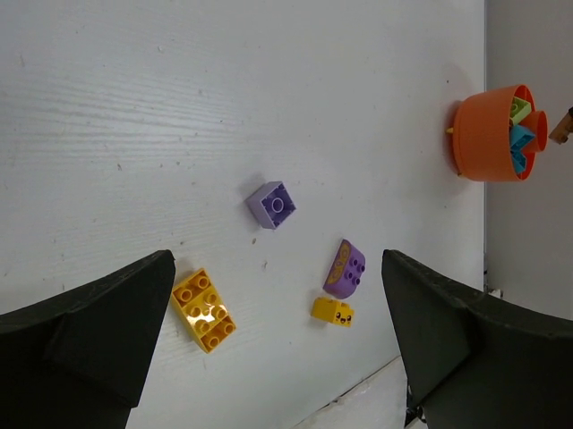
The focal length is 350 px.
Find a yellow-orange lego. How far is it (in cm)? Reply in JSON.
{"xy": [204, 310], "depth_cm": 27.4}
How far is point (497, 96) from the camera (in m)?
0.521
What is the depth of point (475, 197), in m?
0.669
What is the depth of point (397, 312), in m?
0.130
